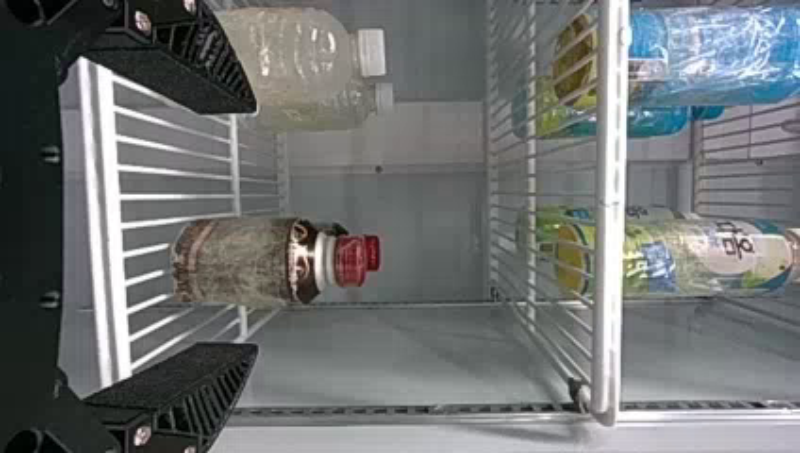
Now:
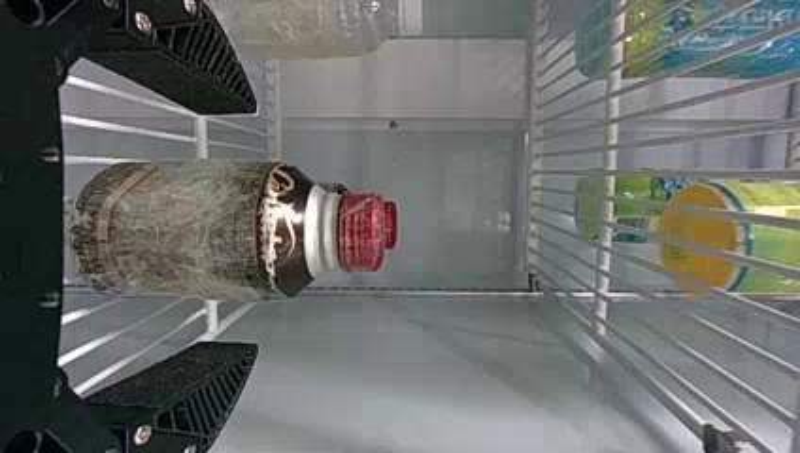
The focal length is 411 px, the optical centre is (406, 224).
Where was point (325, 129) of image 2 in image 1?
[325, 175]
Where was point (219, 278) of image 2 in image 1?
[262, 293]
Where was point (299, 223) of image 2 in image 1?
[311, 257]
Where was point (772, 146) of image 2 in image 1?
[683, 178]
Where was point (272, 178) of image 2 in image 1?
[294, 230]
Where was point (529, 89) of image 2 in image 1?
[485, 140]
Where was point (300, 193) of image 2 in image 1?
[311, 238]
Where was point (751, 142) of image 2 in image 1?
[667, 175]
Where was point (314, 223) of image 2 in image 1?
[320, 257]
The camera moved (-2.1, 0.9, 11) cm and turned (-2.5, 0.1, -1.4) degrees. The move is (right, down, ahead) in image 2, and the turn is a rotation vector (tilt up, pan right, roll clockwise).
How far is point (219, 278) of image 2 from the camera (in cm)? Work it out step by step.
Same point in image 1: (262, 293)
Lens distortion: small
Without the rotation = (262, 293) rotated by (2.5, -0.1, 1.4) degrees = (261, 271)
Disparity in x = 261 − 219 = 42 px
Pixels from centre = 261 − 406 = -145 px
Depth = (focal length × move right − pixels from centre × move ahead) / disparity = (411 × (-2.1) − (-145) × 11) / 42 = (-863.1 − (-1595)) / 42 = 731.9 / 42 = 17.4 cm
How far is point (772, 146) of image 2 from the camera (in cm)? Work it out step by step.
Same point in image 1: (683, 178)
Lens distortion: small
Without the rotation = (683, 178) rotated by (2.5, -0.1, 1.4) degrees = (685, 167)
Disparity in x = 685 − 772 = -87 px
Pixels from centre = 685 − 406 = 279 px
Depth = (focal length × move right − pixels from centre × move ahead) / disparity = (411 × (-2.1) − 279 × 11) / (-87) = (-863.1 − 3069) / (-87) = -3932.1 / (-87) = 45.2 cm
